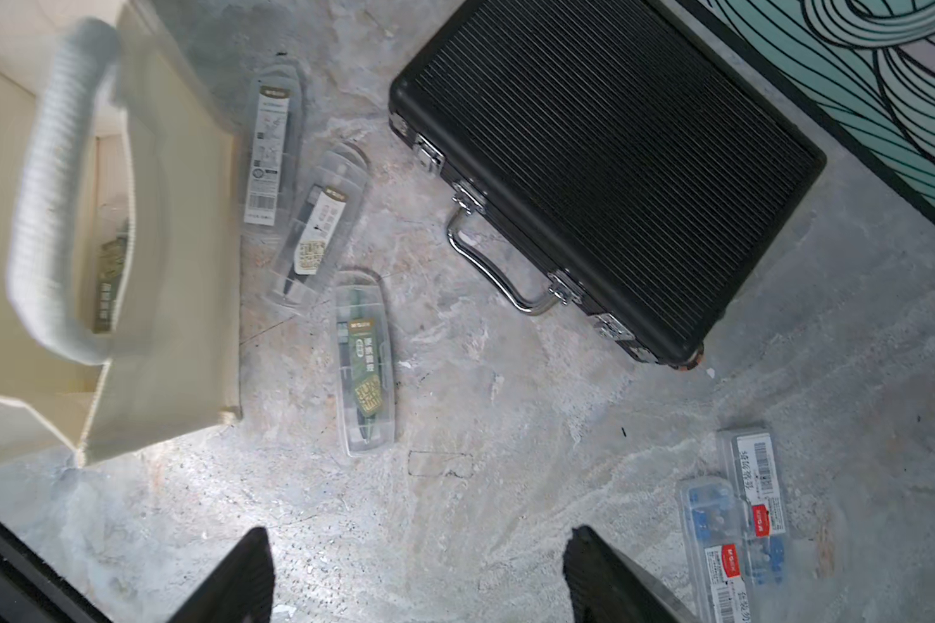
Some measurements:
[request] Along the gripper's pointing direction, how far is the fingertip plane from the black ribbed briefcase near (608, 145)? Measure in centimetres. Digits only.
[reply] 30.1
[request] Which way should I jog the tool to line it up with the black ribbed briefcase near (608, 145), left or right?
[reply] right
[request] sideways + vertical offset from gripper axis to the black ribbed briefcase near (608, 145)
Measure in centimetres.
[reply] right 15.8, up 4.4
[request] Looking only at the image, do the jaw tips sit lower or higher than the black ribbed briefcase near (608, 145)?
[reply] lower
